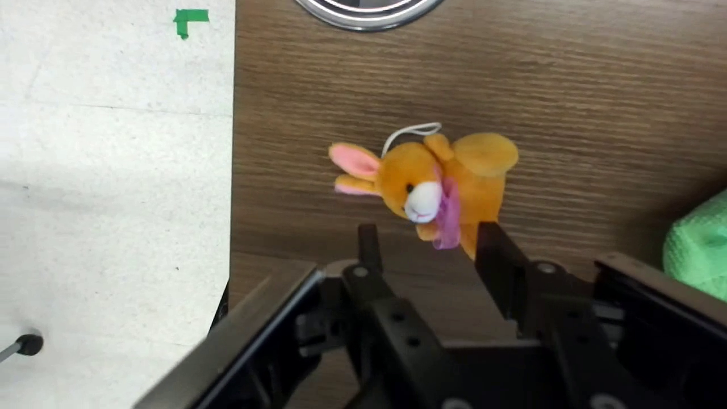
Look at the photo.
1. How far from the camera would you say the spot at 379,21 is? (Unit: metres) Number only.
0.183
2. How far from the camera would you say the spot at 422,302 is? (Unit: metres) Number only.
0.216
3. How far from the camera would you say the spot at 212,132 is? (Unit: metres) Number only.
0.958
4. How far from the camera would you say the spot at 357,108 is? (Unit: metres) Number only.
0.197
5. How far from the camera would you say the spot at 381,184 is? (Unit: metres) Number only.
0.176
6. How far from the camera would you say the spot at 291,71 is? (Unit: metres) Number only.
0.195
